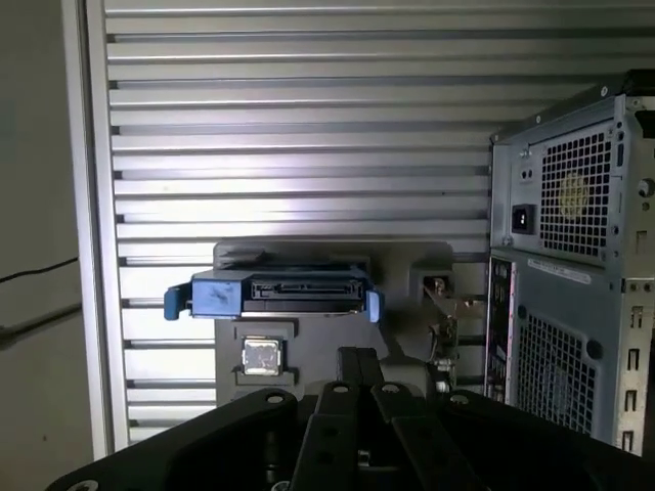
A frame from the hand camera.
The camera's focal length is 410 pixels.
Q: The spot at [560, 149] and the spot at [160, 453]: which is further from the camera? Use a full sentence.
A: Given the spot at [560, 149] and the spot at [160, 453], the farther one from the lens is the spot at [560, 149].
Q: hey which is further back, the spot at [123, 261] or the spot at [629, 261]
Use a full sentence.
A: From the camera's viewpoint, the farther of the spot at [123, 261] and the spot at [629, 261] is the spot at [123, 261].
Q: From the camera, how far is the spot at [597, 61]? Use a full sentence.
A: The distance from the camera to the spot at [597, 61] is 13.9 in.
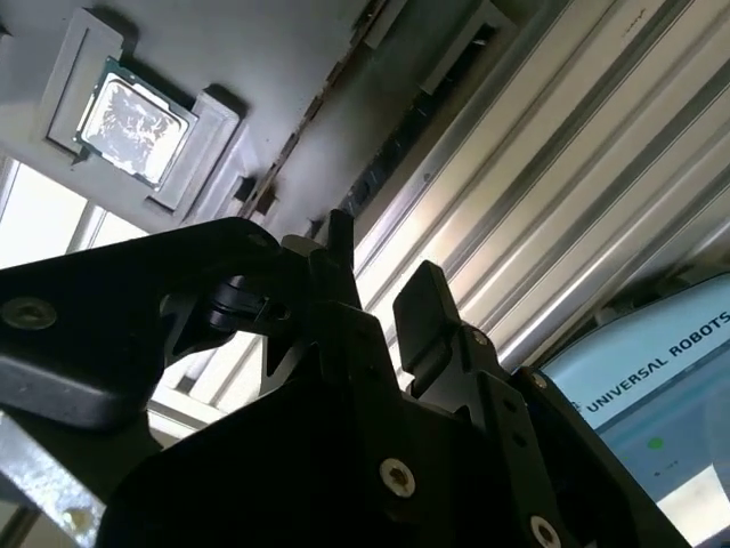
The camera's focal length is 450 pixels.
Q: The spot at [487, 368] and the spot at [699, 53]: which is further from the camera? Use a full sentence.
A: Given the spot at [487, 368] and the spot at [699, 53], the farther one from the lens is the spot at [699, 53].
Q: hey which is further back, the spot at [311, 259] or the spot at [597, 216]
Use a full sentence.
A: From the camera's viewpoint, the farther of the spot at [311, 259] and the spot at [597, 216] is the spot at [597, 216].
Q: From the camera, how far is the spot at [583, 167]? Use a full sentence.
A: The distance from the camera to the spot at [583, 167] is 8.3 in.
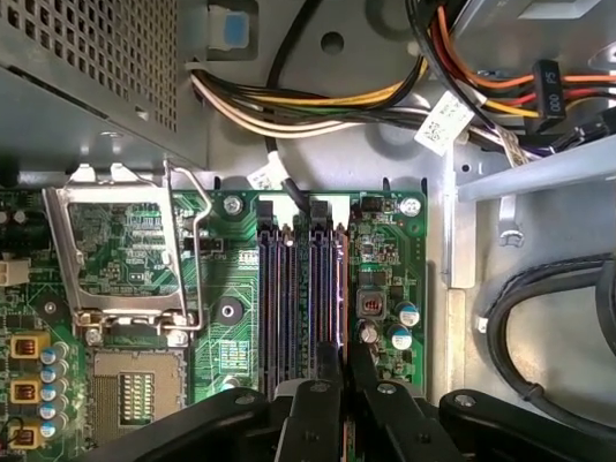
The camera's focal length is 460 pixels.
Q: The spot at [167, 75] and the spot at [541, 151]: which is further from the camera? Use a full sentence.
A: Given the spot at [167, 75] and the spot at [541, 151], the farther one from the lens is the spot at [541, 151].
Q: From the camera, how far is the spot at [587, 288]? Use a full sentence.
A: The distance from the camera to the spot at [587, 288] is 7.7 in.
